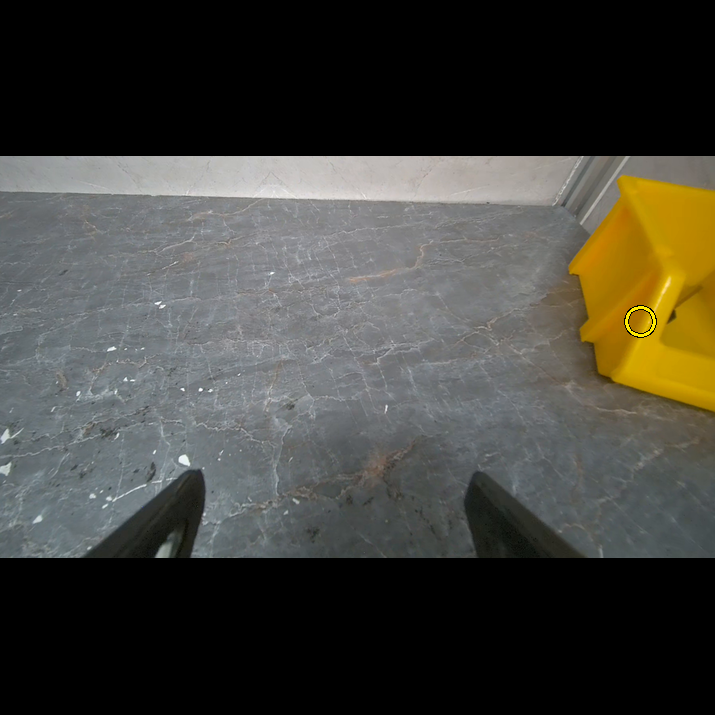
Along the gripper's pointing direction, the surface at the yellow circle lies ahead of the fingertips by 8.5cm.
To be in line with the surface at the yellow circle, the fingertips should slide 18.9cm right.
